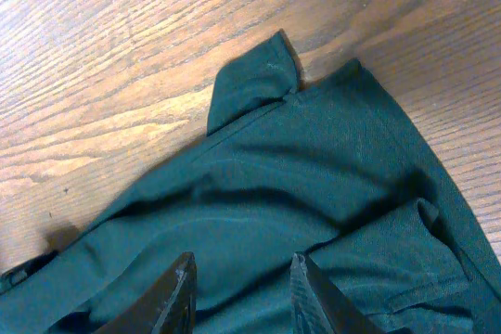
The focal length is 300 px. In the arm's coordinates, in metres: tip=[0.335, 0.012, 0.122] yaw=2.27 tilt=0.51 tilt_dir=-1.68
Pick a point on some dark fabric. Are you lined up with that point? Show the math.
Dark fabric: pixel (314, 176)
Going straight down, the gripper lands at: (309, 203)
Offset right in the image: about 0.003 m
Offset up in the image: about 0.019 m
Image right, in the arm's axes = (cos(yaw), sin(yaw)) = (cos(2.27), sin(2.27)) = (-0.644, 0.765)
Image up, in the arm's axes = (-sin(yaw), cos(yaw)) = (-0.765, -0.644)
Move = offset right * image right + offset up * image up = 0.003 * (-0.644, 0.765) + 0.019 * (-0.765, -0.644) = (-0.016, -0.010) m
New position = tip + move = (0.335, 0.012) + (-0.016, -0.010) = (0.319, 0.002) m
Length of the move = sqrt((-0.016)^2 + (-0.010)^2) = 0.019 m
Lined up (within 0.02 m)? 0.019 < 0.02, so yes
